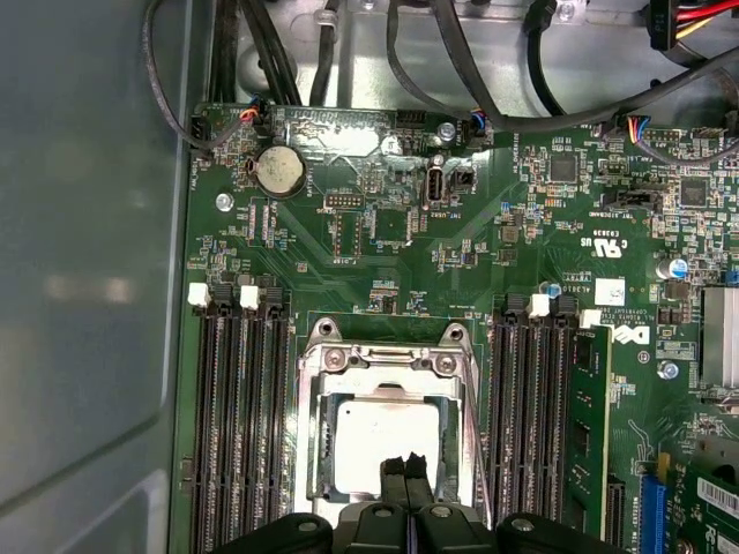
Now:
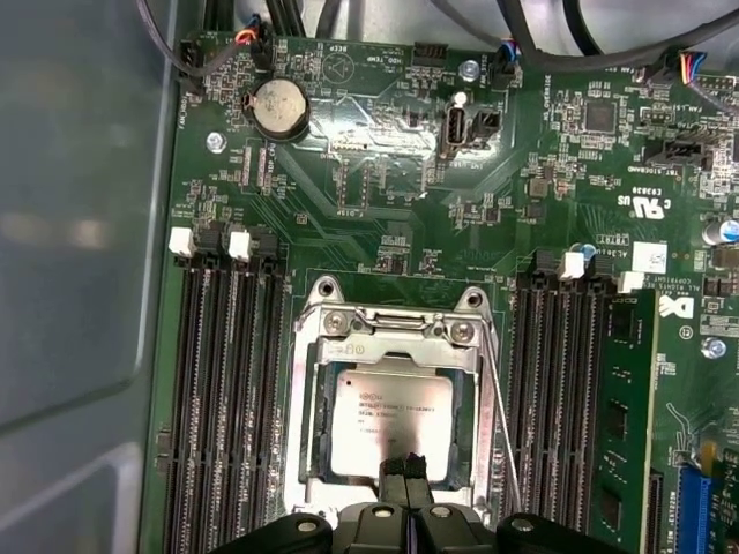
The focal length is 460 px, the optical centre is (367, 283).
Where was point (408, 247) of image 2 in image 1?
[396, 290]
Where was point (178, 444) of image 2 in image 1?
[200, 470]
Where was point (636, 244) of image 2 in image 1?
[598, 280]
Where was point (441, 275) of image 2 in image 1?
[426, 313]
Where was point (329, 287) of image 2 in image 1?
[328, 327]
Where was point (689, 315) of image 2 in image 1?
[646, 342]
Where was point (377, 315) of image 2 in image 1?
[370, 352]
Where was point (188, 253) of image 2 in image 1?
[205, 304]
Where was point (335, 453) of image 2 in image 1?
[338, 473]
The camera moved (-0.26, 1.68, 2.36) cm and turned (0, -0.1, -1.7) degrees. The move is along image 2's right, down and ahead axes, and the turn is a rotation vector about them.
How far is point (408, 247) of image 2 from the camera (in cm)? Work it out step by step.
Same point in image 1: (396, 290)
Lens distortion: small
Without the rotation = (396, 290) rotated by (0, 0.1, 1.7) degrees = (397, 291)
Shift in y = 291 - 247 = 44 px
Pixels from centre = 291 - 283 = 8 px
Depth = (focal length · move down - pixels from centre · move ahead) / shift = (460 · 1.68 - 8 · 2.36) / 44 = (772.8 - 18.88) / 44 = 753.92 / 44 = 17.1 cm
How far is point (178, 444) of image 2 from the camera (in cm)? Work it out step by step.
Same point in image 1: (200, 470)
Lens distortion: small
Without the rotation = (200, 470) rotated by (0, 0.1, 1.7) degrees = (195, 465)
Shift in y = 465 - 444 = 21 px
Pixels from centre = 465 - 283 = 182 px
Depth = (focal length · move down - pixels from centre · move ahead) / shift = (460 · 1.68 - 182 · 2.36) / 21 = (772.8 - 429.52) / 21 = 343.28 / 21 = 16.3 cm
